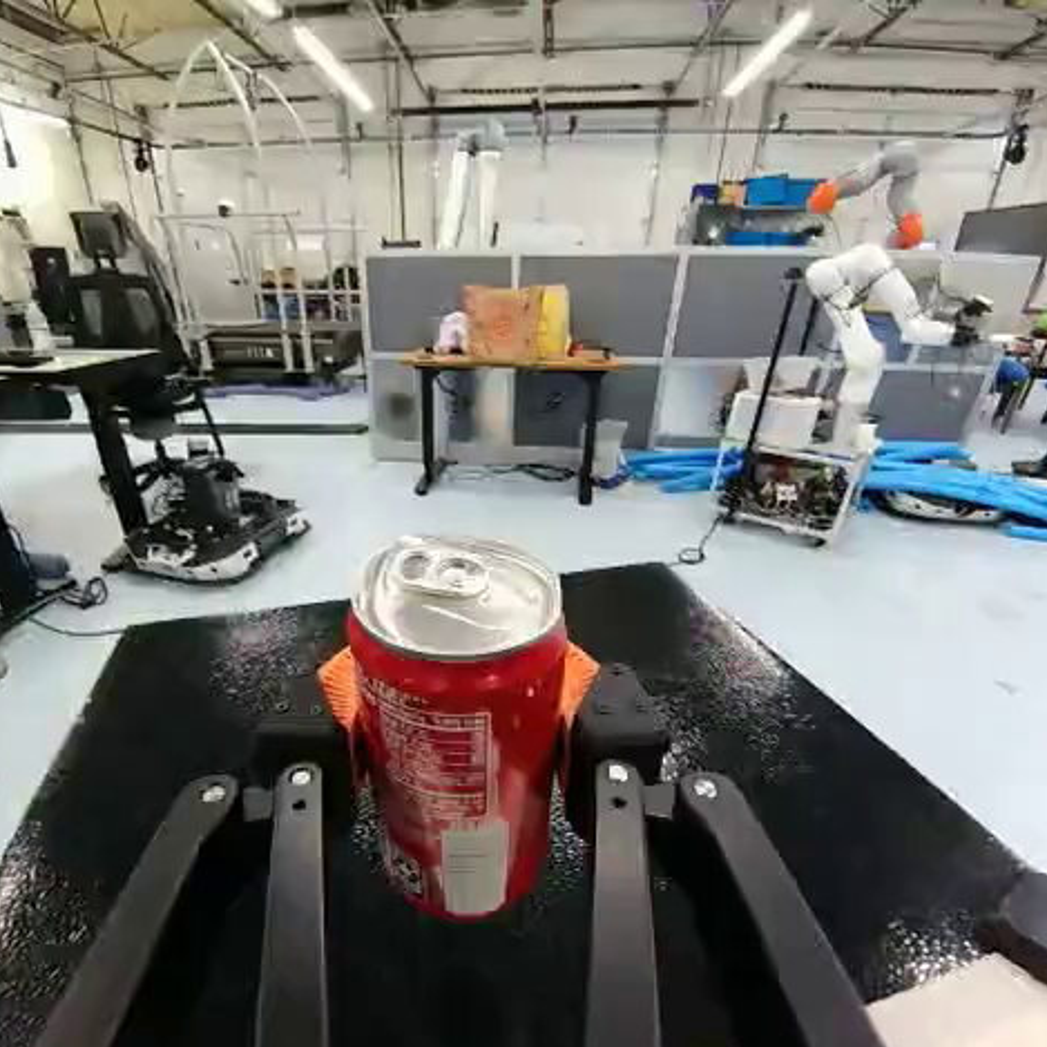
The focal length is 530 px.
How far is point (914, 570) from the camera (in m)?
2.23
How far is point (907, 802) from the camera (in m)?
0.27
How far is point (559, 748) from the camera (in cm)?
15.0
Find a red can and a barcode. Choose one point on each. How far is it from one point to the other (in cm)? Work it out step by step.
Red can: pixel (492, 648), depth: about 11.5 cm
Barcode: pixel (472, 853), depth: about 14.5 cm
Gap across the image: about 6.1 cm
Depth gap = 14.5 - 11.5 = 3.0 cm
Distance = sqrt(gap across the image^2 + depth gap^2) = sqrt(6.1^2 + 3.0^2) = 6.8 cm
